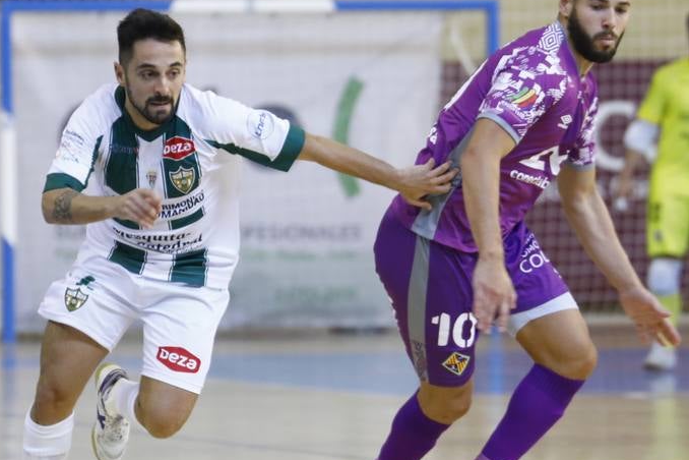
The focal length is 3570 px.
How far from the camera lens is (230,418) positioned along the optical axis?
62.2 feet

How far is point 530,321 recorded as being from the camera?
11.3 metres

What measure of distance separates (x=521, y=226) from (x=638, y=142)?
41.3 ft

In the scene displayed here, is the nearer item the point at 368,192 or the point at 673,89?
the point at 673,89

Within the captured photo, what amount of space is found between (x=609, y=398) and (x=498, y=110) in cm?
1026

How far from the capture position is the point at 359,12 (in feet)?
96.6

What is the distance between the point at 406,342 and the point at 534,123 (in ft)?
3.19

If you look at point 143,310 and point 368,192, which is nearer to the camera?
point 143,310

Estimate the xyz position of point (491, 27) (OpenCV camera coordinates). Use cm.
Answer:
(122, -168, 2971)

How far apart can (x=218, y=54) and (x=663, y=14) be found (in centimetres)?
844

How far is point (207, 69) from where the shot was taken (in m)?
29.1

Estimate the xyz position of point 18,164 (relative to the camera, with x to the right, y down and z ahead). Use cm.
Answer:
(-262, -53, 2868)

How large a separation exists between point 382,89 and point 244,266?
6.05 feet

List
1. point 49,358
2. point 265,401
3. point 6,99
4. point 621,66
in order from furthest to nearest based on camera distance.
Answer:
point 621,66 > point 6,99 > point 265,401 > point 49,358

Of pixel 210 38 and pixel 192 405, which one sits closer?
pixel 192 405

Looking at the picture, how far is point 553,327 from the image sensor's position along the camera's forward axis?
1122 centimetres

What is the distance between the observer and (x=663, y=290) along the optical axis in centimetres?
2377

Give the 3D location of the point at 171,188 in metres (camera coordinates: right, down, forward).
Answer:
(-0.55, -0.13, 11.24)

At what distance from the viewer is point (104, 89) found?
1140cm

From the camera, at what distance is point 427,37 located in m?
29.6

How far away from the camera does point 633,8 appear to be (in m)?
36.8

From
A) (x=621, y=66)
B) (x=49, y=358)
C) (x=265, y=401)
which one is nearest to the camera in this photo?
(x=49, y=358)

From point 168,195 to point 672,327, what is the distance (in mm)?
1666
